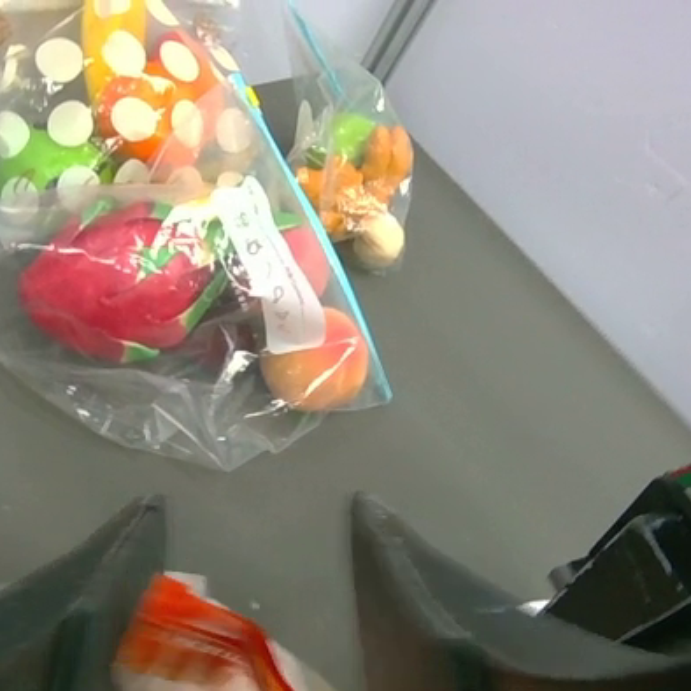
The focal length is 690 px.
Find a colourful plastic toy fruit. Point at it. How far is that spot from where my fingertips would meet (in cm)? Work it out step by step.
Where the fingertips would meet: pixel (255, 510), depth ≈ 14.9 cm
Colourful plastic toy fruit: pixel (120, 297), depth ≈ 40.4 cm
Forward = object depth - fingertip depth = 40.4 - 14.9 = 25.5 cm
Right of the fingertips ≈ -7.8 cm
Down from the fingertips ≈ -9.3 cm
Total distance = sqrt(forward^2 + right^2 + down^2) = sqrt(25.5^2 + (-7.8)^2 + (-9.3)^2) = 28.2 cm
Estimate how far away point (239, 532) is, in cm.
44.1
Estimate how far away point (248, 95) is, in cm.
48.8
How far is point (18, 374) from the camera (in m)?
0.425
